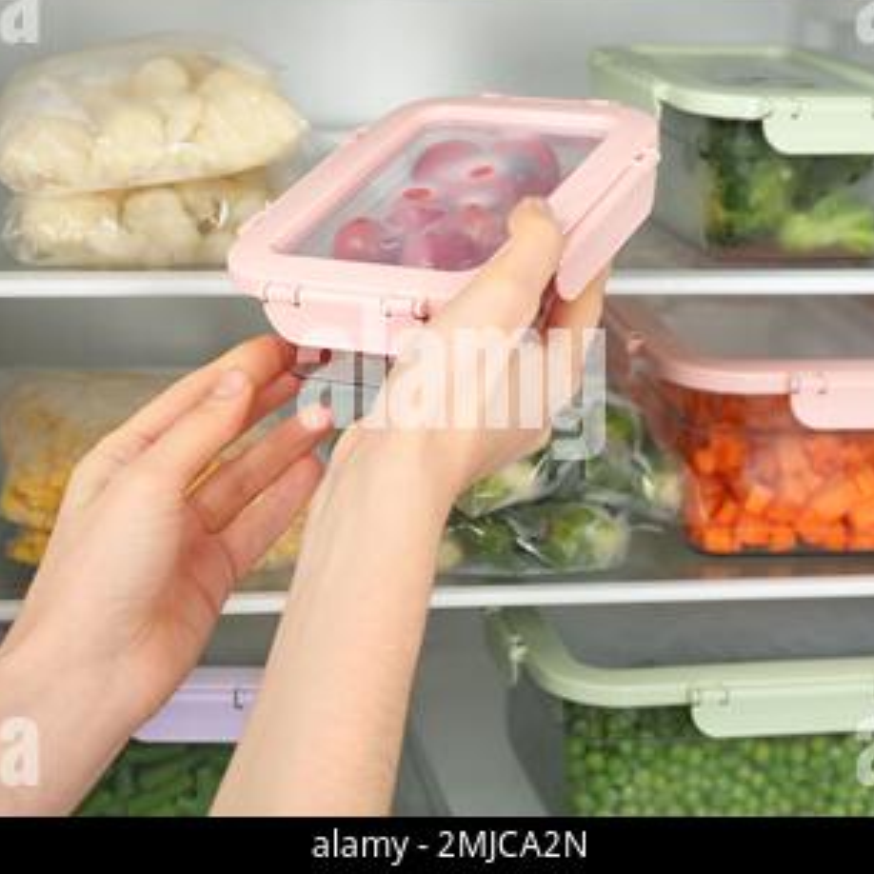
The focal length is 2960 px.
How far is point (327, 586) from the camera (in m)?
0.935
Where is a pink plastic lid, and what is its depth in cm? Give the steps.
Location: (441, 212)
Endpoints: (241, 287), (652, 132)
Size in the image = sqrt((652 - 241)^2 + (287 - 132)^2) = 439 px
Physical size: about 16.3 cm
Distance from the camera = focal length * physical size / size in the image = 2960 * 16.3 / 439 = 109.9 cm
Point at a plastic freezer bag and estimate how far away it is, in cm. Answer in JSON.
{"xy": [67, 438], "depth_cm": 126.9}
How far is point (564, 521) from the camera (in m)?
1.289
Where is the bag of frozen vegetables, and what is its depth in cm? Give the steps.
Location: (538, 541)
Endpoints: (441, 549), (629, 532)
Size in the image = sqrt((629 - 441)^2 + (549 - 532)^2) = 189 px
Physical size: about 8.2 cm
Distance from the camera = focal length * physical size / size in the image = 2960 * 8.2 / 189 = 128.4 cm
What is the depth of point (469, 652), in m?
1.496
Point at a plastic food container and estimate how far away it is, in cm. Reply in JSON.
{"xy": [746, 706], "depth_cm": 130.7}
